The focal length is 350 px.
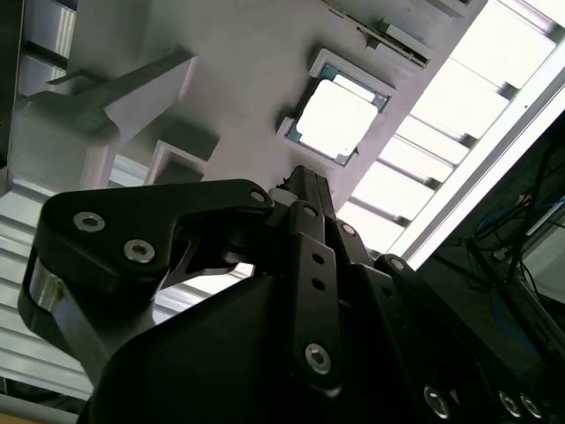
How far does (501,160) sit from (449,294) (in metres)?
1.321

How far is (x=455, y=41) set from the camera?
215 mm

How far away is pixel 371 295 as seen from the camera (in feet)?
0.302

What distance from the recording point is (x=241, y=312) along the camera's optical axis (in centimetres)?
7.6

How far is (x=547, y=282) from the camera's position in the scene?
4.007 ft

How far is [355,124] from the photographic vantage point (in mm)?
228

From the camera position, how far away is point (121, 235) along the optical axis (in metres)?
0.077

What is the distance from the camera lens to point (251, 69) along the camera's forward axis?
228 mm

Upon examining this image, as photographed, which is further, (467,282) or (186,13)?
(467,282)

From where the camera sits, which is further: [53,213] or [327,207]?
[327,207]

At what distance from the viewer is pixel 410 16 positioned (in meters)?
0.209

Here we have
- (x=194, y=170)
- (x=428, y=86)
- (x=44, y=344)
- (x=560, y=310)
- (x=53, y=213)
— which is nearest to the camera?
(x=53, y=213)

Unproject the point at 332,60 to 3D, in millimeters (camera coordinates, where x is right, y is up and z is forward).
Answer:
(31, 91, 213)

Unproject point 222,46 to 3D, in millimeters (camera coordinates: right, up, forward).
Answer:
(-38, 103, 221)

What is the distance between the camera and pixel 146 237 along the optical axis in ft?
0.262

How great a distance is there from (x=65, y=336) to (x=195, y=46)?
0.196m

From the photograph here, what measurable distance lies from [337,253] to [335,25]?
0.524 feet

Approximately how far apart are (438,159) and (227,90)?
6.42 inches

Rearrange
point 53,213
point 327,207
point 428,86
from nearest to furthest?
1. point 53,213
2. point 327,207
3. point 428,86

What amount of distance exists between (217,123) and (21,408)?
88.3cm

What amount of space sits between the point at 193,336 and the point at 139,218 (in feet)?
0.110

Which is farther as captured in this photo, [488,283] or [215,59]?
[488,283]

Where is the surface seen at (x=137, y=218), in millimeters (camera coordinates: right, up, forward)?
(-35, -2, 84)
